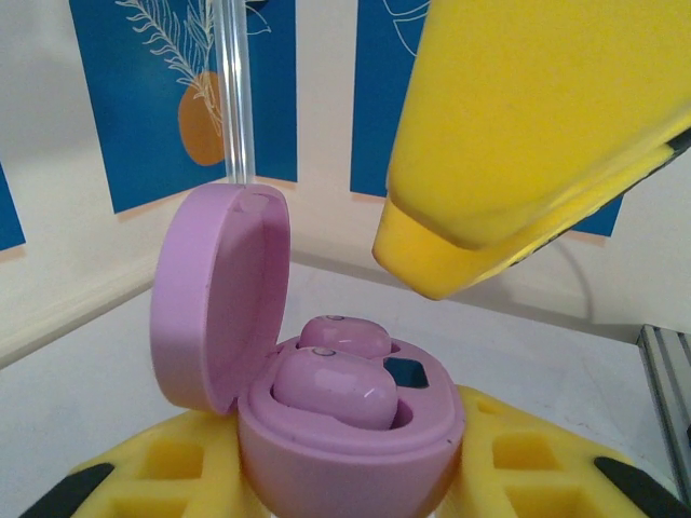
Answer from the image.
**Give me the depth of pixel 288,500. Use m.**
0.061 metres

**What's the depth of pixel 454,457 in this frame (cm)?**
6.2 centimetres

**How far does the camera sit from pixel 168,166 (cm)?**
69.2 centimetres

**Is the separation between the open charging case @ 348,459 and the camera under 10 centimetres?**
yes

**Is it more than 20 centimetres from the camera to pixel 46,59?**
yes

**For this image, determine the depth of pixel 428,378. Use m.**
0.076 metres

